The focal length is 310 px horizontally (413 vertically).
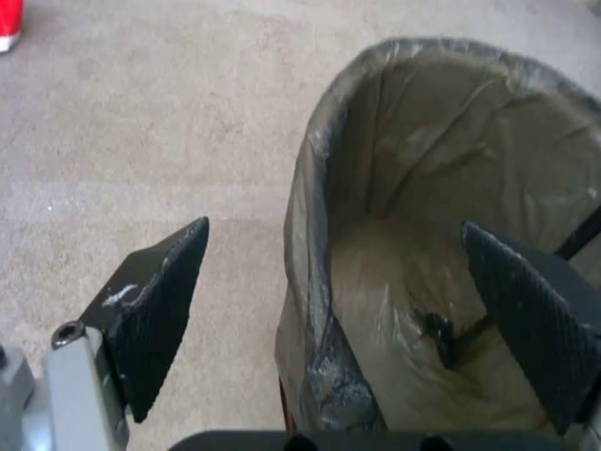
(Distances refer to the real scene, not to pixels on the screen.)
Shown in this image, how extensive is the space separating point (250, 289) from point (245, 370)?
0.232ft

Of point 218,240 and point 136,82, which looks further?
point 136,82

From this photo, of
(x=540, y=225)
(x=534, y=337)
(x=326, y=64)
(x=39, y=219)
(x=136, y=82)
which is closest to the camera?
(x=534, y=337)

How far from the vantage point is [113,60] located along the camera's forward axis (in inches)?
18.48

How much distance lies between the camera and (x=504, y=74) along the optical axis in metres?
0.201

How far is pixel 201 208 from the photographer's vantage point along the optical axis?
0.391 meters

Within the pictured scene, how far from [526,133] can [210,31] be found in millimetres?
500

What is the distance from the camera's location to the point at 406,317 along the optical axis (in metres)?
0.360

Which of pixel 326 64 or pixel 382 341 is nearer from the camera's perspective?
pixel 382 341

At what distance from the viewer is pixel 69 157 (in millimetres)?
386

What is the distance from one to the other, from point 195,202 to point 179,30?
276mm

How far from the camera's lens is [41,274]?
0.321 m

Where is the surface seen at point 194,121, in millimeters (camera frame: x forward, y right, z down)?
(448, -152, -118)

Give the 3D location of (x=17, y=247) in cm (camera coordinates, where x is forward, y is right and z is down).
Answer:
(32.8, -30.3, 1.5)

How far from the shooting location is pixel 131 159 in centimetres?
40.1

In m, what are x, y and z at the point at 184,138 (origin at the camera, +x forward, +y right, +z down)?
(0.432, -0.161, -0.096)

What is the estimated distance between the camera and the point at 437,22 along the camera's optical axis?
69.2 cm

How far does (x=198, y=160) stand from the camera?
1.380 feet

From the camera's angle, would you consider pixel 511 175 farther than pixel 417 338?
No

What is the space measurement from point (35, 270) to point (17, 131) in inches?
6.40

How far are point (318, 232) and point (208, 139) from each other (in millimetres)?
334

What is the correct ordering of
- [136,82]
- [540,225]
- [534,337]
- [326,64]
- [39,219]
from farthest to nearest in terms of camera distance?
[326,64]
[136,82]
[39,219]
[540,225]
[534,337]

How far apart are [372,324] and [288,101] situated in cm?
29.8
